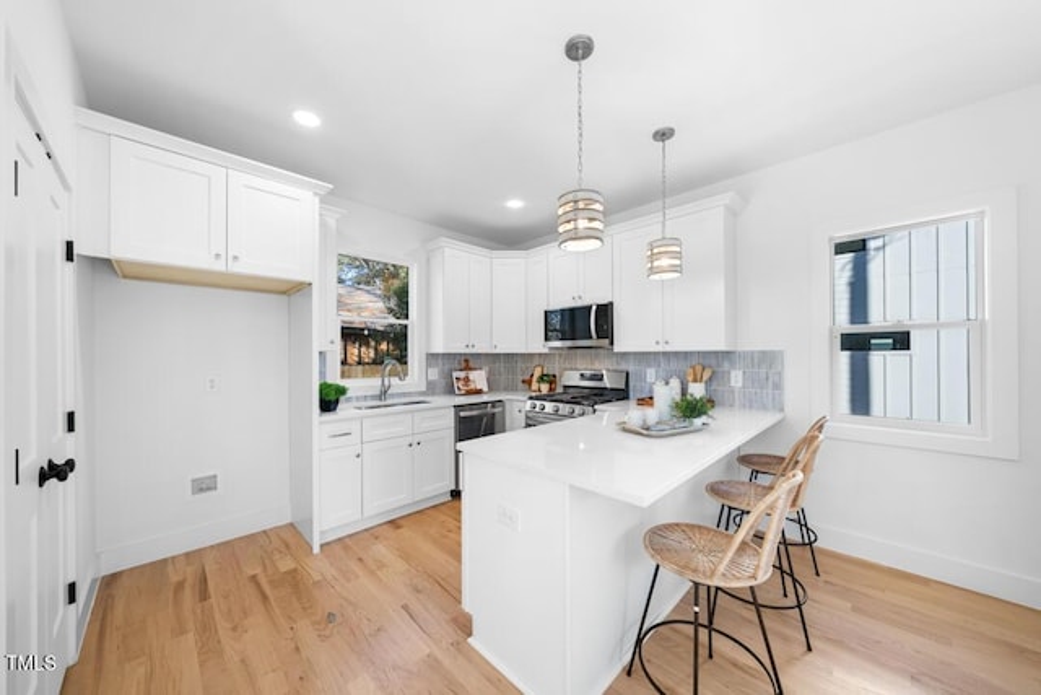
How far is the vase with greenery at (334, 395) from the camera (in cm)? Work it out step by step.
Opposite edges: (329, 381), (329, 412)
Actual size: about 23.7 cm
Size in pixels = 412 - 381 = 31 px
Focal length: about 410 px
Depth = focal length * actual size / size in pixels = 410 * 23.7 / 31 = 313.5 cm
